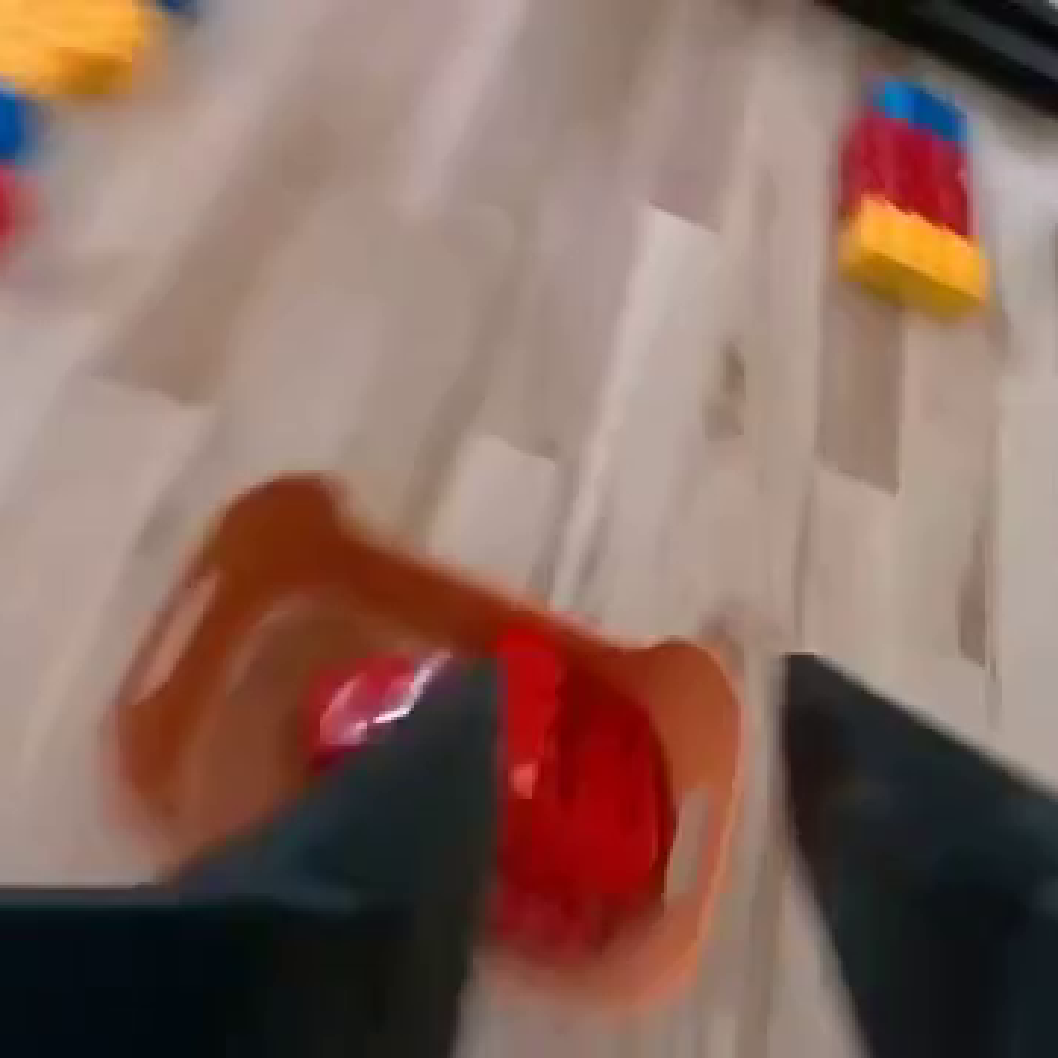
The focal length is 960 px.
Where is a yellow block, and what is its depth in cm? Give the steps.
Position in the image: (903, 254)
Edge pixels: (844, 228), (985, 295)
Size in pixels = √((985 − 844)² + (295 − 228)²) = 156 px
Real size ≈ 7.2 cm
Distance from the camera = focal length × real size / size in pixels = 960 × 7.2 / 156 = 44.3 cm
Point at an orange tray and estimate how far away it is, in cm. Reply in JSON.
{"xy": [298, 598], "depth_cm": 30.1}
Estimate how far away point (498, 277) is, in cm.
37.9
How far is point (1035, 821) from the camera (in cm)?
6.7
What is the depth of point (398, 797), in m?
0.07
